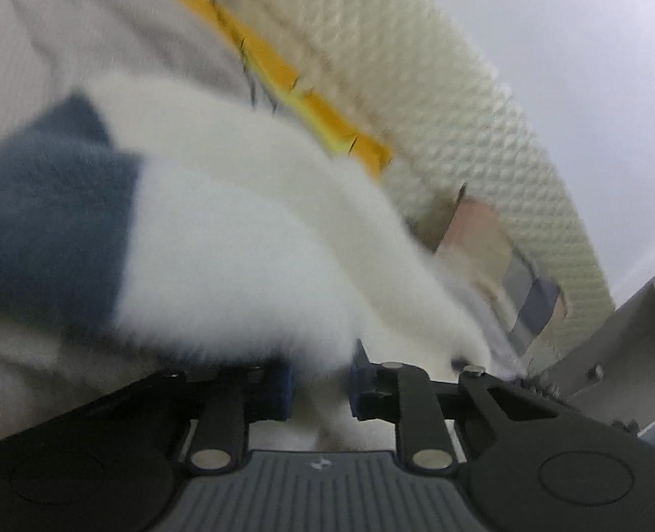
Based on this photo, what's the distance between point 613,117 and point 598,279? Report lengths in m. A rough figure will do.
0.58

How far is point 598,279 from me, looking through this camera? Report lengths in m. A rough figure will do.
1.11

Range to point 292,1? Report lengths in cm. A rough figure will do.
70

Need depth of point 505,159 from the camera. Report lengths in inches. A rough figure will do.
36

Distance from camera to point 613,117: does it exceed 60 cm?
yes

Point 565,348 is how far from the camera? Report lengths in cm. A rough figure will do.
125

